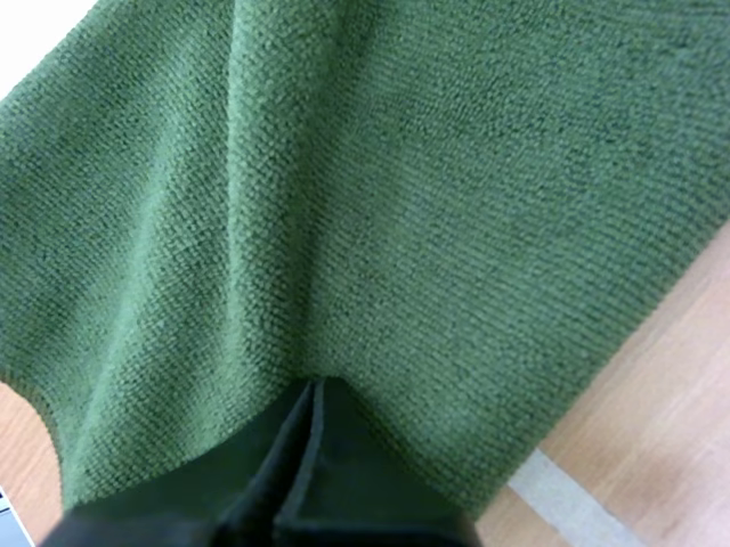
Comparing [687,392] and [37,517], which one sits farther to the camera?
[37,517]

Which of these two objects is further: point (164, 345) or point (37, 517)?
point (37, 517)

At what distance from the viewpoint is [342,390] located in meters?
0.103

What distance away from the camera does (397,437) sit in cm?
10.2

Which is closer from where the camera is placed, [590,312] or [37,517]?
[590,312]

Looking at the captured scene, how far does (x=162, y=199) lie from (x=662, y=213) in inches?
4.89

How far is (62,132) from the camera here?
0.446ft

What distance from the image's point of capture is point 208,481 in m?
0.060

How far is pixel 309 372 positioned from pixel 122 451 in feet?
0.190

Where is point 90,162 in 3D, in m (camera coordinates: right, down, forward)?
(-0.088, -0.036, 0.138)

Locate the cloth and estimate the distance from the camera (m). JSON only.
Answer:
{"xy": [435, 205], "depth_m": 0.106}

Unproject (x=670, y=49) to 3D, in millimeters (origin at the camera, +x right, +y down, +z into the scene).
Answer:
(62, -47, 91)

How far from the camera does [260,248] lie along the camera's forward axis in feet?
0.359

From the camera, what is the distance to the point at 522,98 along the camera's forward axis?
0.101 meters

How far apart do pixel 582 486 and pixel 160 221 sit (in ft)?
0.425

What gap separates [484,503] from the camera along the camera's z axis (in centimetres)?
9.6

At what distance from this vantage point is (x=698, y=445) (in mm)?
97

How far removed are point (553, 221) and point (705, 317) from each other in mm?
42
